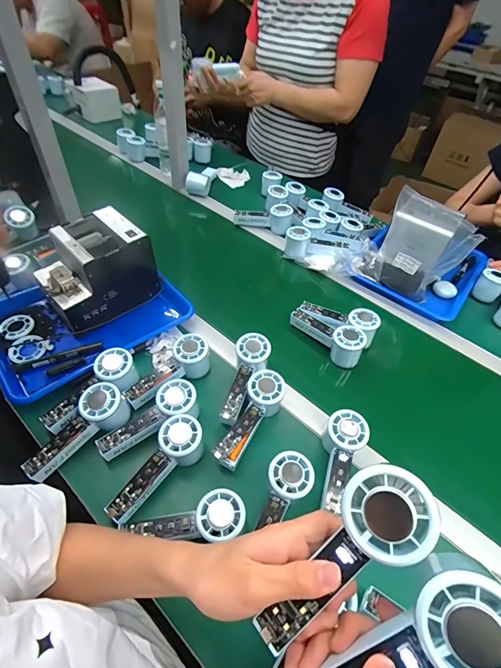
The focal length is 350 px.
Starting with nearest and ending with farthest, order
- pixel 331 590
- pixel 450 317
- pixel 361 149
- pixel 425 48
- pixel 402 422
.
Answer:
pixel 331 590
pixel 450 317
pixel 402 422
pixel 425 48
pixel 361 149

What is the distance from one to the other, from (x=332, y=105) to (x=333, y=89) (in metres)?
0.040

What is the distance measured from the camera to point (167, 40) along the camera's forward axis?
77.2 cm

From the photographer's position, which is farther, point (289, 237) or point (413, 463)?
point (413, 463)

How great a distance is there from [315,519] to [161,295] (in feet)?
1.748

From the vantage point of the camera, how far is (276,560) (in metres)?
0.238

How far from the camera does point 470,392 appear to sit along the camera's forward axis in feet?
3.054

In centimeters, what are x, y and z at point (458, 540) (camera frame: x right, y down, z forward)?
(27.4, 27.2, 45.7)

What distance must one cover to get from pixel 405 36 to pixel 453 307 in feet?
4.254

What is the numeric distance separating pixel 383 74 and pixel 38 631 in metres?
1.934

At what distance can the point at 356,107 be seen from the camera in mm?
1034

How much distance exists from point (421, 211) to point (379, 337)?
300 mm

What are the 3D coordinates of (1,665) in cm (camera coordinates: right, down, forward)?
(-13.9, 18.5, 19.4)

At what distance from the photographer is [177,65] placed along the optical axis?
839mm

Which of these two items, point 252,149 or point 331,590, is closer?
point 331,590

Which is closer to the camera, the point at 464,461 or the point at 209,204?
the point at 464,461

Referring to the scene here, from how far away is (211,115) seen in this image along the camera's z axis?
1652 mm

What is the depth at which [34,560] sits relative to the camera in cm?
29.9

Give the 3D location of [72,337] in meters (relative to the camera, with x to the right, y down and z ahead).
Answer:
(-0.321, 0.007, 0.625)

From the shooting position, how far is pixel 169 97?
2.912 ft

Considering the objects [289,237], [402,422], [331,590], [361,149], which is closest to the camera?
[331,590]

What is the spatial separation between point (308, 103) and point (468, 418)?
1.012 m

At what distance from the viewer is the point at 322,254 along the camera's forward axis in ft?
2.714
